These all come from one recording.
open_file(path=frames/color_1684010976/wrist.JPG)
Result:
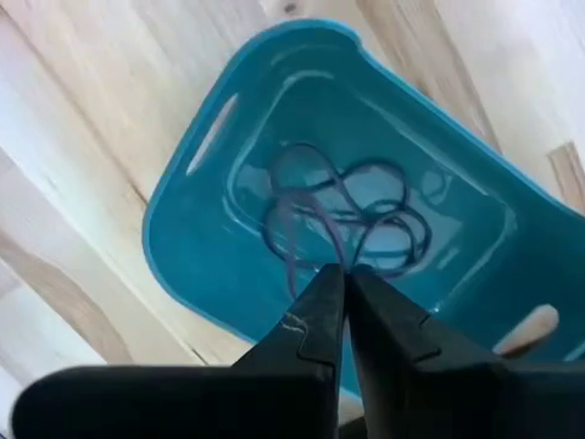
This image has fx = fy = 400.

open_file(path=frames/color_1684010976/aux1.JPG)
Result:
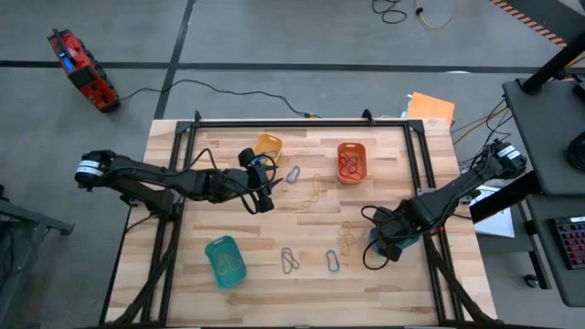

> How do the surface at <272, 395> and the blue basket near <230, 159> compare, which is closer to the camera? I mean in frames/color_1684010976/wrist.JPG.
the surface at <272, 395>
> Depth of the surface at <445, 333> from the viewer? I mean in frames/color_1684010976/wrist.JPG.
6.7 centimeters
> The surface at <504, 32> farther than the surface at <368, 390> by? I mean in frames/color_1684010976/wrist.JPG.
7.1 centimeters
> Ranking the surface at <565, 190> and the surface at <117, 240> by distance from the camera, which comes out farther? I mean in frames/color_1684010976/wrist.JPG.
the surface at <117, 240>
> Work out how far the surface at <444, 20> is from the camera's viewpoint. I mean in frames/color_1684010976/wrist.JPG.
15.4 centimeters
